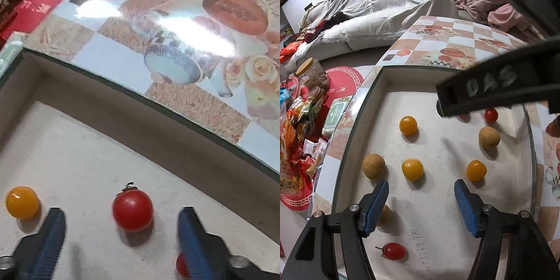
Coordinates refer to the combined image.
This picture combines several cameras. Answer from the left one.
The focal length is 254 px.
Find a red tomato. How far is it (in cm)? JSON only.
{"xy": [132, 209], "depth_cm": 12.1}
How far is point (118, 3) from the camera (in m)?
0.19
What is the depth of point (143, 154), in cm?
14.7
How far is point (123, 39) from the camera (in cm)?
17.5
